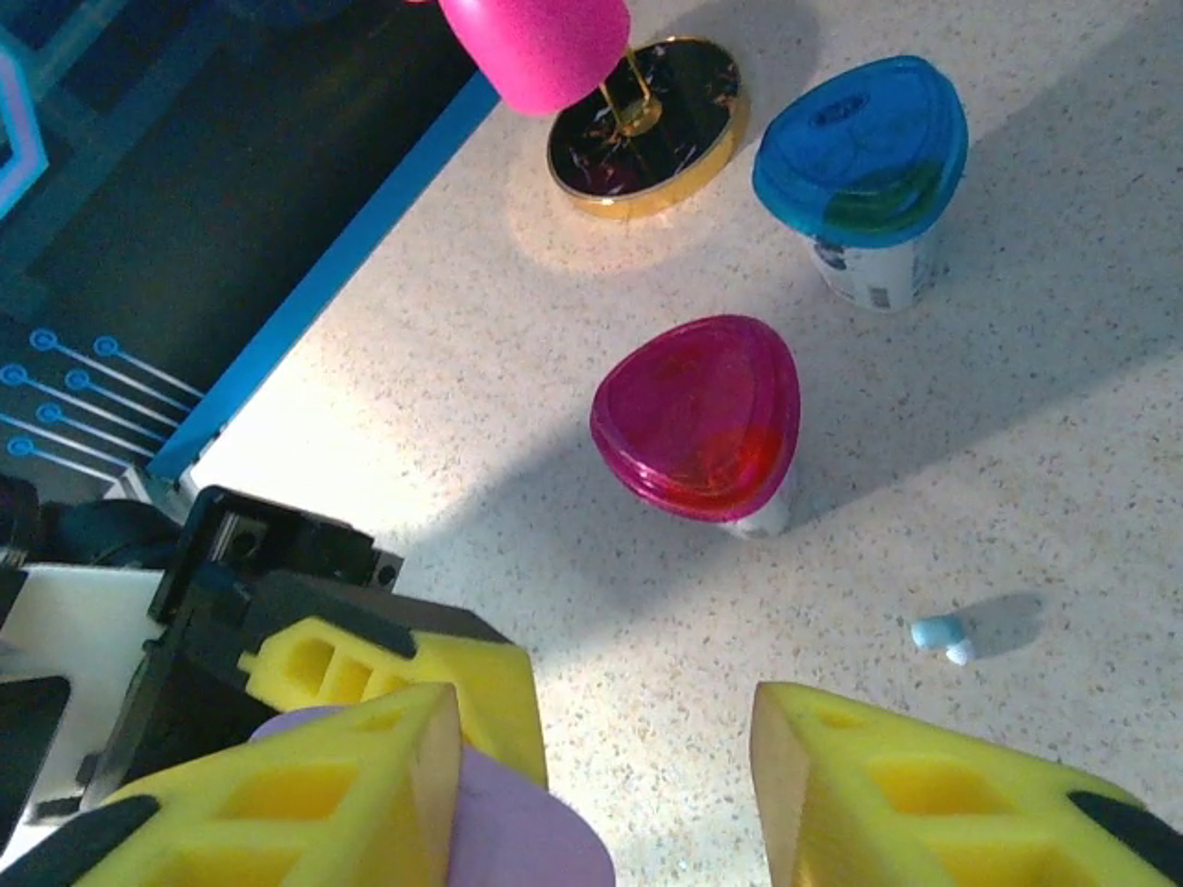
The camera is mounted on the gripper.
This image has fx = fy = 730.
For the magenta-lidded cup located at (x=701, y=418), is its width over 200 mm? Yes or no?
no

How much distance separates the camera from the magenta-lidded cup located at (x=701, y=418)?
32 cm

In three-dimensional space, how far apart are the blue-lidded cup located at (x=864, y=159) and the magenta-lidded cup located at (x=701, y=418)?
15 cm

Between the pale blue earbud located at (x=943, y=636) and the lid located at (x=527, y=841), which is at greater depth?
the pale blue earbud

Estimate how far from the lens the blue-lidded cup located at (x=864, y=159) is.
34 cm

